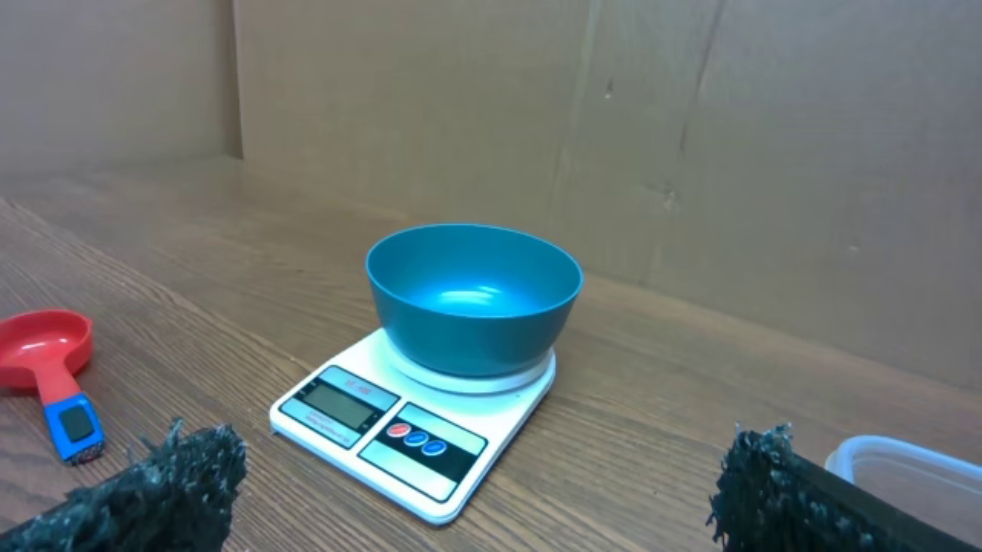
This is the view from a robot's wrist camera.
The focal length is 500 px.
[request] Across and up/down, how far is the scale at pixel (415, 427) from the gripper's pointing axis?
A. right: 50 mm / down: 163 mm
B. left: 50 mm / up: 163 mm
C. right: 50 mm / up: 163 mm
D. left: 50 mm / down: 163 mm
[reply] D. left: 50 mm / down: 163 mm
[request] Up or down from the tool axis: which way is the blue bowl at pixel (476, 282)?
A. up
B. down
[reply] B. down
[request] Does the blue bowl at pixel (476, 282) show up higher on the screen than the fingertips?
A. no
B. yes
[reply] B. yes
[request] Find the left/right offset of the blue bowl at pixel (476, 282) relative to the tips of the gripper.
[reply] Left: 12 mm
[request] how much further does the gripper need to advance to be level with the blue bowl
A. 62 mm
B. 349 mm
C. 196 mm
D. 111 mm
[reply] B. 349 mm
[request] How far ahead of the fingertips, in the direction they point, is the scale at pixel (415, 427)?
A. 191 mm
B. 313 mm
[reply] A. 191 mm
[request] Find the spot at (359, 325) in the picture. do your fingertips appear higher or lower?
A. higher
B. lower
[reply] B. lower
